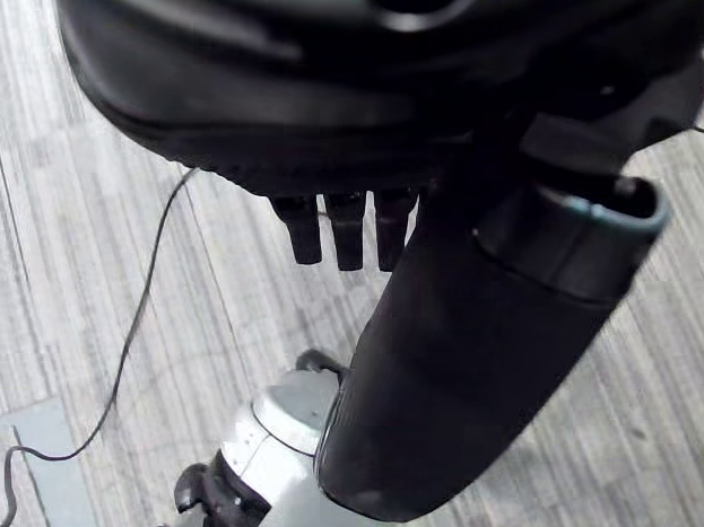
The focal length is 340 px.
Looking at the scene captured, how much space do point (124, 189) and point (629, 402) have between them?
3.662 ft

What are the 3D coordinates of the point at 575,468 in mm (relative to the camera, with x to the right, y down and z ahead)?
(447, 411, 646)

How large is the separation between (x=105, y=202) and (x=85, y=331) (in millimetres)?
255

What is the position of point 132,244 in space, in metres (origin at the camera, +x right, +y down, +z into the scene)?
(-0.430, -0.036, 0.707)

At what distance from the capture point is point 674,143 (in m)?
0.739

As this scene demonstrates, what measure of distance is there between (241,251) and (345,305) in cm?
23.3

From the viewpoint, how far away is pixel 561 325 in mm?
62

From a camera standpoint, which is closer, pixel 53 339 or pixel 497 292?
pixel 497 292

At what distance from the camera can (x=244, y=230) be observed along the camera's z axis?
705 millimetres

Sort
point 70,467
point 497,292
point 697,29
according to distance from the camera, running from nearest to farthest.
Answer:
point 697,29 < point 497,292 < point 70,467

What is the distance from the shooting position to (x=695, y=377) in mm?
669

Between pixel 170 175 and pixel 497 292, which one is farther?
pixel 170 175

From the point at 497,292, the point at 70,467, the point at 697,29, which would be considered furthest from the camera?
the point at 70,467

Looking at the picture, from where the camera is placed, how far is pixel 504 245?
0.059m

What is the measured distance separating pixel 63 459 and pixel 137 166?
57.5 cm

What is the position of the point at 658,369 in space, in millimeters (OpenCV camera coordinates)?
(641, 222, 673)

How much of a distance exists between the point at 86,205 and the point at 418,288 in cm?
85.2

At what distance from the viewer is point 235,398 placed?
657 millimetres

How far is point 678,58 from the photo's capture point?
0.149ft

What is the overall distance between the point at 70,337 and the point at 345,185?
82.7 centimetres

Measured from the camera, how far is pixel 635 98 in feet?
0.157

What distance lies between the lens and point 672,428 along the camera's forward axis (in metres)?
0.655

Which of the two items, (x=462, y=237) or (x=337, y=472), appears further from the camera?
(x=337, y=472)
